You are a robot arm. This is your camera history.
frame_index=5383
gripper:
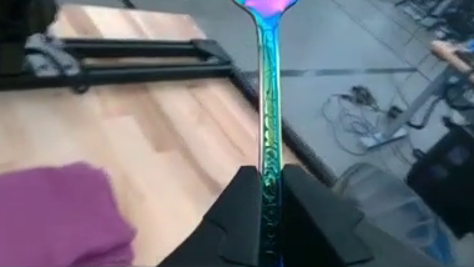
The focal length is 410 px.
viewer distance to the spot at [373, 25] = 469.7 centimetres
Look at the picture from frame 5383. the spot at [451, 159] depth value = 241.2 centimetres
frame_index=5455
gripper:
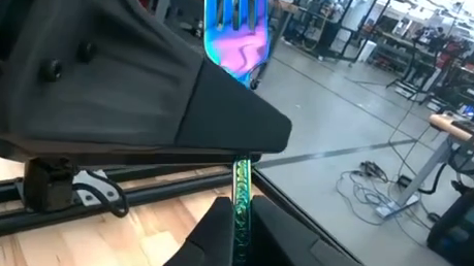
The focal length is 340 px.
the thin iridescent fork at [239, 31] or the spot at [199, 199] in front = the thin iridescent fork at [239, 31]
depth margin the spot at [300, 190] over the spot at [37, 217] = 198.2 centimetres
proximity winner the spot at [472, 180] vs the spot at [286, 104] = the spot at [472, 180]
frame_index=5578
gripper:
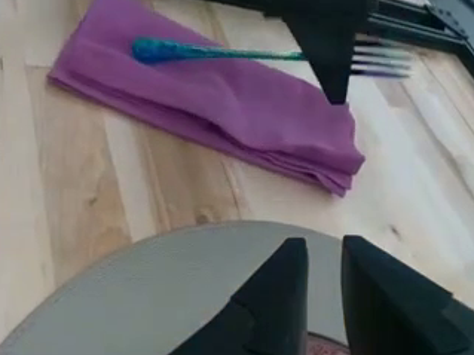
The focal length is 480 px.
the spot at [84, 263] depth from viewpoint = 26.4 centimetres
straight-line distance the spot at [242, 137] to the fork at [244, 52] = 10.9 centimetres
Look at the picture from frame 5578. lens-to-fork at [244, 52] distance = 43.4 centimetres
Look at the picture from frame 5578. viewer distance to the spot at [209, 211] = 32.0 centimetres
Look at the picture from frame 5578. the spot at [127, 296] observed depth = 26.3 centimetres
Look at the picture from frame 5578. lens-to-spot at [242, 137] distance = 36.2 centimetres
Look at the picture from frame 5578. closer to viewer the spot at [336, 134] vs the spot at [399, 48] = the spot at [336, 134]
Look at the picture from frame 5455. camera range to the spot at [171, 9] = 342.9 centimetres
